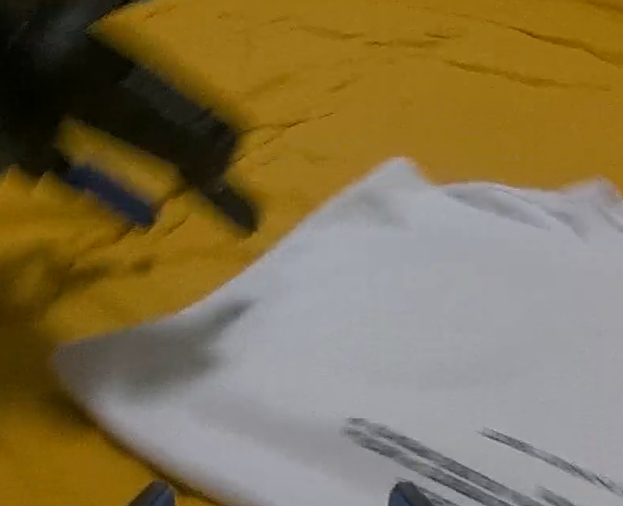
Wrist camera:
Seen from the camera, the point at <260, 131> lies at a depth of 46 centimeters.
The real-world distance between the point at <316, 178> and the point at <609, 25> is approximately 97 centimeters.
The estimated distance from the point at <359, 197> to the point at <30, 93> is 22 centimeters.
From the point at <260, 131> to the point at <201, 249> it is 17 centimeters.
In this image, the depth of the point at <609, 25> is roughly 104 centimeters.
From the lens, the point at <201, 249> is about 32 centimeters away.
